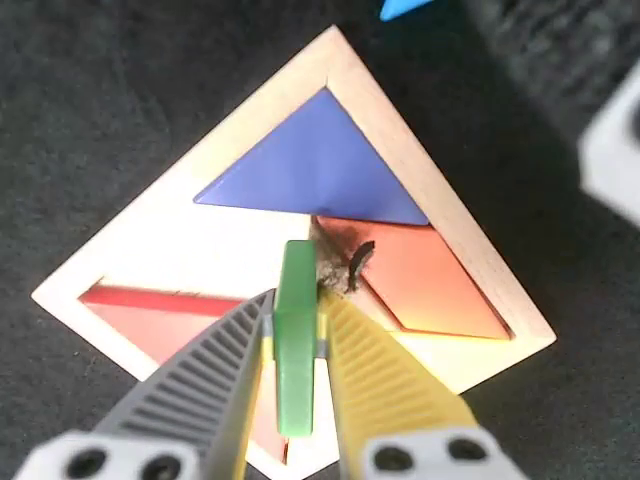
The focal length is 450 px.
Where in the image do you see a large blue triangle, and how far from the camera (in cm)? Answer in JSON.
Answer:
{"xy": [320, 164], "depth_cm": 12.5}

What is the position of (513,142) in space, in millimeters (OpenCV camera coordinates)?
(55, -25, 123)

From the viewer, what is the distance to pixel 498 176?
12.8cm

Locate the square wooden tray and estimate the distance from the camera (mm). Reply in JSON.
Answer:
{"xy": [471, 251], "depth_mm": 139}

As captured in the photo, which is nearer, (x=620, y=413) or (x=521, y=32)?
(x=521, y=32)

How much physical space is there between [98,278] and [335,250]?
7.5 cm

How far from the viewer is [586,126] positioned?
12.2 cm

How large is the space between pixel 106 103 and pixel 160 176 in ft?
0.075

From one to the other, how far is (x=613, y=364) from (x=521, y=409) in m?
0.036

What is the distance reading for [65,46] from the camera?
111mm

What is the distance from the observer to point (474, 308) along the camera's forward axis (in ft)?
0.491

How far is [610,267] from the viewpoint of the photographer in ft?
0.470

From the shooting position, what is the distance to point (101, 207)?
0.434 ft

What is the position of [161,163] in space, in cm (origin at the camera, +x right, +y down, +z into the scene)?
(-4.1, -2.0, 12.6)

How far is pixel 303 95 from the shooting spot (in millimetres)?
116

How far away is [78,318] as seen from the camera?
0.151 meters

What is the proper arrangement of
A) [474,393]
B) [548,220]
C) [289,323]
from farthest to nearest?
1. [474,393]
2. [548,220]
3. [289,323]

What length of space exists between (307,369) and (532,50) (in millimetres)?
97

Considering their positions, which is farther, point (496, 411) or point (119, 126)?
point (496, 411)
